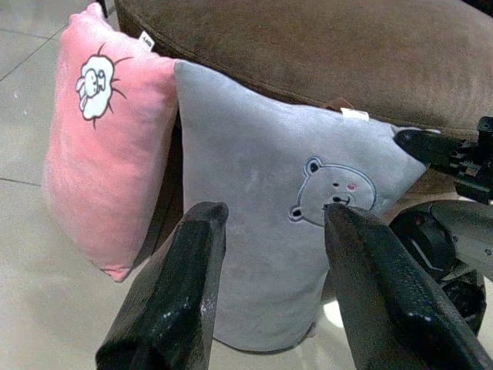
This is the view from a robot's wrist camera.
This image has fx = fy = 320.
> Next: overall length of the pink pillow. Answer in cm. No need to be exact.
36cm
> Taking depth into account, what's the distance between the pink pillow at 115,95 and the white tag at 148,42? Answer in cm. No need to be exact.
8cm
